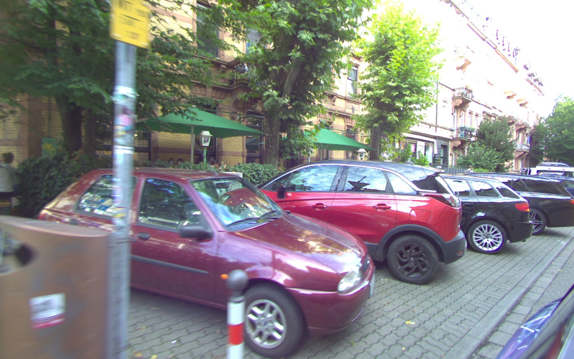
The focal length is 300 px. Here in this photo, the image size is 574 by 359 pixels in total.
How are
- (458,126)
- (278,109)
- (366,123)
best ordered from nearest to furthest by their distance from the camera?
(278,109) < (366,123) < (458,126)

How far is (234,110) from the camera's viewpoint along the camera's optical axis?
12.7 metres

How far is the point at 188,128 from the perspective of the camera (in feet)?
36.1

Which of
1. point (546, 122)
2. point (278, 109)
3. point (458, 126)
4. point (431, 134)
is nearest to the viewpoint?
point (278, 109)

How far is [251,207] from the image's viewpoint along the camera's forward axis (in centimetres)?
346

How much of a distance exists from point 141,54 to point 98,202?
265cm

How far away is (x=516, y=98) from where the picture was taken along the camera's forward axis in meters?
43.6

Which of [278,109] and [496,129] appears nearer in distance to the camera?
[278,109]

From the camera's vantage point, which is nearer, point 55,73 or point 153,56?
point 153,56

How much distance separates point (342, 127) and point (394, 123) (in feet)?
15.2

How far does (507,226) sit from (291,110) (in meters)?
6.64

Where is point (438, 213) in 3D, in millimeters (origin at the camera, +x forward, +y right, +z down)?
(3942, 1954, 422)

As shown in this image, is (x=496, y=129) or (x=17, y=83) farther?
(x=496, y=129)

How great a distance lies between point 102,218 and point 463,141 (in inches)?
1289

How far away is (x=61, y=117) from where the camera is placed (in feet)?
20.4

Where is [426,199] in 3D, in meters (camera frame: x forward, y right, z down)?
(4.02, 1.84, 0.25)

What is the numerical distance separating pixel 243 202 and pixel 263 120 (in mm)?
7785

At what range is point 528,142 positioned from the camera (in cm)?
4375

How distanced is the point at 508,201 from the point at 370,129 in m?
11.0

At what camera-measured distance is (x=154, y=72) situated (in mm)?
1263

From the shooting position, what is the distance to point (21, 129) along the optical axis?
8.58 m

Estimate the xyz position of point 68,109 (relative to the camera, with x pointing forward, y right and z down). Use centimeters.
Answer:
(621, -448, -138)

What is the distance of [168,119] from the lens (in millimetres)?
8006
